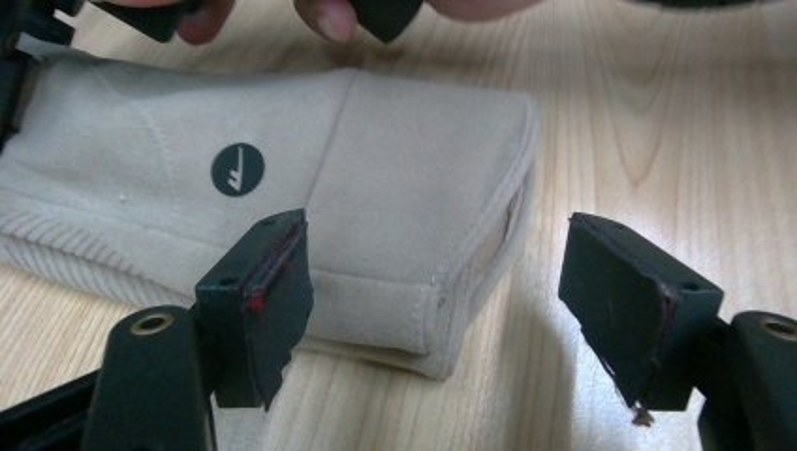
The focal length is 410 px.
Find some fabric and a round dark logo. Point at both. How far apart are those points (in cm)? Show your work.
Fabric: at (391, 155), depth ≈ 12.8 cm
Round dark logo: at (239, 164), depth ≈ 12.6 cm
Offset across the image ≈ 4.7 cm
Depth offset = 12.8 - 12.6 = 0.2 cm
Distance = √(offset across the image² + depth offset²) = √(4.7² + 0.2²) = 4.7 cm
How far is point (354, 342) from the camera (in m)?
0.107
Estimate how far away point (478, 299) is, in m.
0.114
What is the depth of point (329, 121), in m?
0.136
